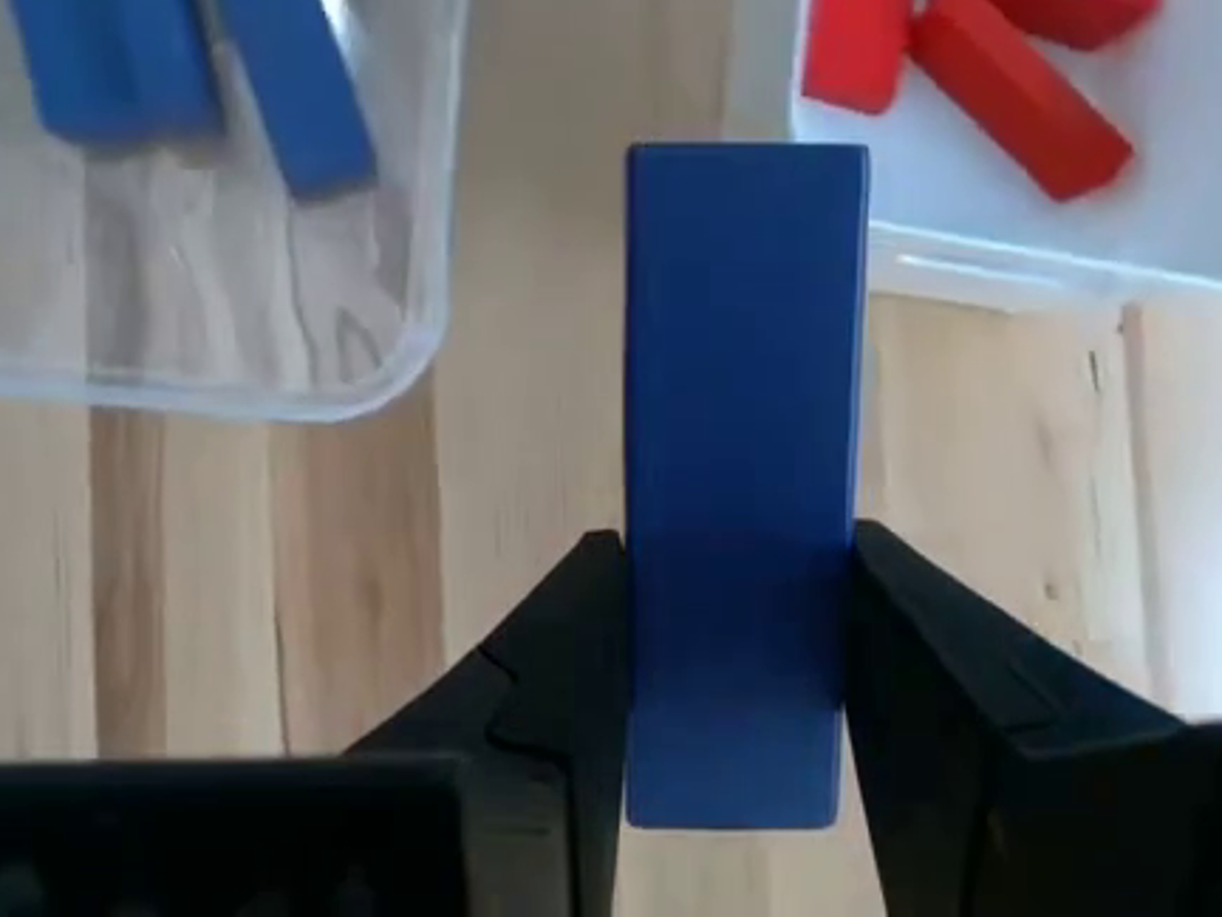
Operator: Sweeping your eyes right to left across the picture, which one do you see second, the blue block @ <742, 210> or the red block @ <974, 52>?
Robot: the blue block
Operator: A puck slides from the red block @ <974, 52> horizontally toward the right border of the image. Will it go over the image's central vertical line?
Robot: no
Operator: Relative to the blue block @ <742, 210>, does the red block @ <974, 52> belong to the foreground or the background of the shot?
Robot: the background
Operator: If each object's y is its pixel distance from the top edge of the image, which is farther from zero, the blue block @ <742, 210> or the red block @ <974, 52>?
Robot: the blue block
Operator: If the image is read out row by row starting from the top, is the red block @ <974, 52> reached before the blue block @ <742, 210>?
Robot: yes
